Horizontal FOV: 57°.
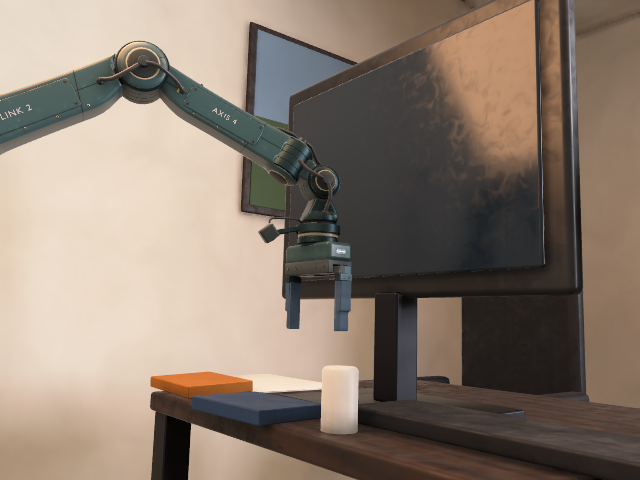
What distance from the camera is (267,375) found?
5.474 feet

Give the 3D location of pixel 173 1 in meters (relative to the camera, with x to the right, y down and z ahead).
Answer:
(-0.543, -0.885, 2.194)

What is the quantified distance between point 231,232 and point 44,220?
66.7 cm

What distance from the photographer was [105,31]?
2022 mm

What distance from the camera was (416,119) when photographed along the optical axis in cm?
108.3

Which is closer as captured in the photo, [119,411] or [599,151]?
[119,411]

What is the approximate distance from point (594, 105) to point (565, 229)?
307.6 cm

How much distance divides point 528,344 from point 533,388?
0.503 feet

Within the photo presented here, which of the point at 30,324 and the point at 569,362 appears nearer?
the point at 30,324

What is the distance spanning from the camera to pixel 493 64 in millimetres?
960

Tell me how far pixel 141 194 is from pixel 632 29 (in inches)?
116.30

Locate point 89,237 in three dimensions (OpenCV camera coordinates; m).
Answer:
(-0.752, -0.008, 1.929)

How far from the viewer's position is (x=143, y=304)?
6.632ft

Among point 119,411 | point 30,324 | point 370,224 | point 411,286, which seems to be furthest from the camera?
point 119,411

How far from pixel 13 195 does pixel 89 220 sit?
0.771 ft

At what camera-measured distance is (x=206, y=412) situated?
3.351ft

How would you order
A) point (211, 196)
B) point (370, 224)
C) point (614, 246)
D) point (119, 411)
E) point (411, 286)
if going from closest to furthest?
point (411, 286)
point (370, 224)
point (119, 411)
point (211, 196)
point (614, 246)

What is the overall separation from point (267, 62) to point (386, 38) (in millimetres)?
782

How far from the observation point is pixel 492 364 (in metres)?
2.231

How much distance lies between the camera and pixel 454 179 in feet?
3.275

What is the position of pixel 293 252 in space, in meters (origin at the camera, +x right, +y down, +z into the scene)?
(-0.042, 0.020, 0.942)

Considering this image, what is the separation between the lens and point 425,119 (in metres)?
1.065

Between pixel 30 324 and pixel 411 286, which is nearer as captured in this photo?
pixel 411 286
